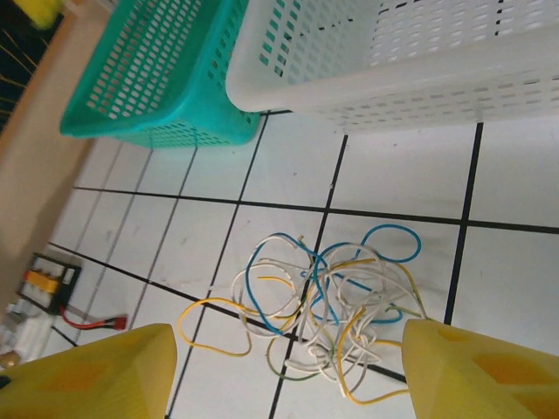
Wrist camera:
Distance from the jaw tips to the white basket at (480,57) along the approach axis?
78 mm

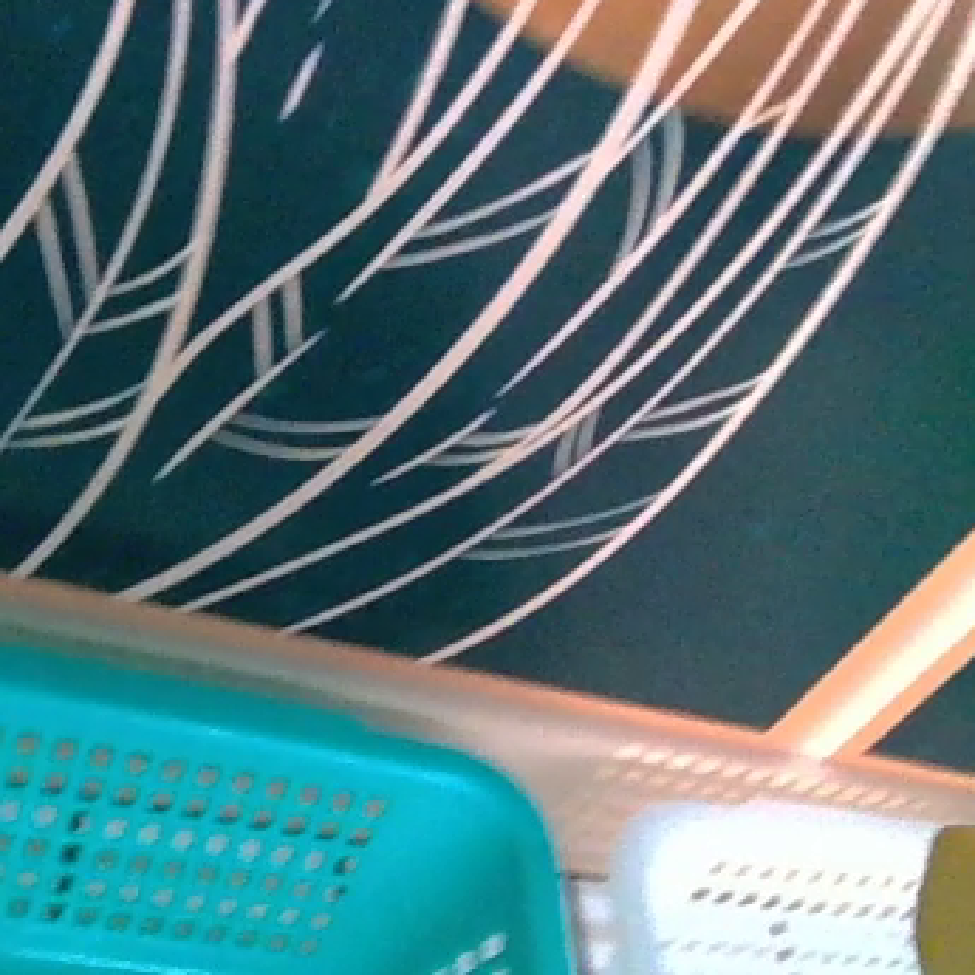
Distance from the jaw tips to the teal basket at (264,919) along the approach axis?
192 mm

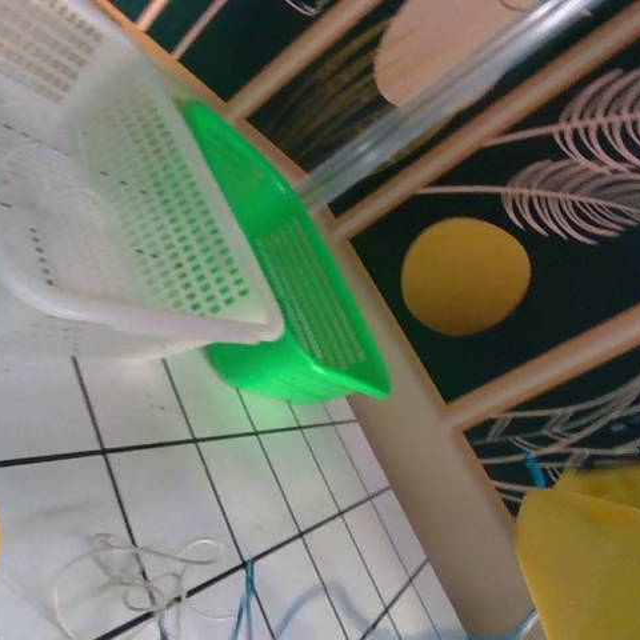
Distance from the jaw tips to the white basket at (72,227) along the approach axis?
361 mm

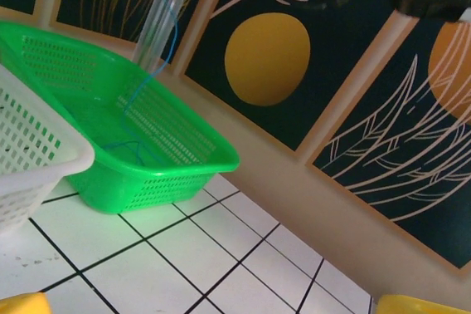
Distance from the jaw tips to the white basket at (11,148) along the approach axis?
250 mm

